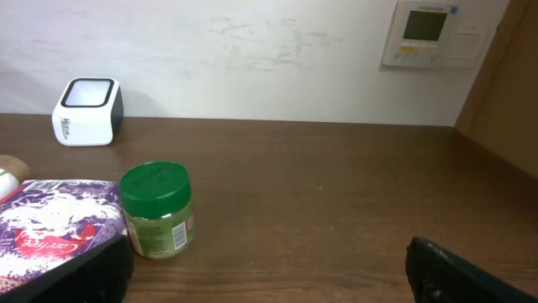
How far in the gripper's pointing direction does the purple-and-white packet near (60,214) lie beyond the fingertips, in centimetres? 12.9 cm
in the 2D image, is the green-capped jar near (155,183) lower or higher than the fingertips higher
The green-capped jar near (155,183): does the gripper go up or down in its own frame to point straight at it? down
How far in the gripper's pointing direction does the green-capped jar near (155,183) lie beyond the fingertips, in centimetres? 15.5 cm
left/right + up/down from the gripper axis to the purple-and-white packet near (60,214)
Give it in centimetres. 19.1 cm left; 8.6 cm down
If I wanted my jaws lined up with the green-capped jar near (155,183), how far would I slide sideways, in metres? 0.109 m left
